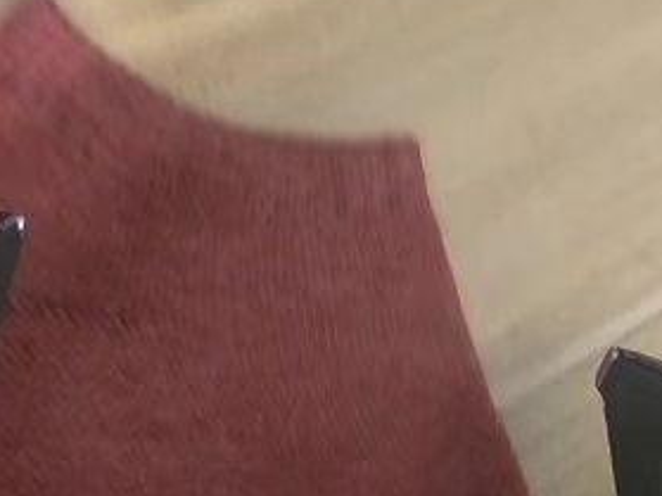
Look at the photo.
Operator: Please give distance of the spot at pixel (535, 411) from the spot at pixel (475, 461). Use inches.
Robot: 0.6
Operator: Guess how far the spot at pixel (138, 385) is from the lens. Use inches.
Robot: 5.6
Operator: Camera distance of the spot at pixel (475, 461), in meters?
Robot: 0.154
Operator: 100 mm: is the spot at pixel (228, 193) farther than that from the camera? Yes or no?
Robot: Yes
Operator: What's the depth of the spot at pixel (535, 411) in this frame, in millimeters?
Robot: 161
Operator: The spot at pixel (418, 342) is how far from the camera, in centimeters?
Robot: 16.2
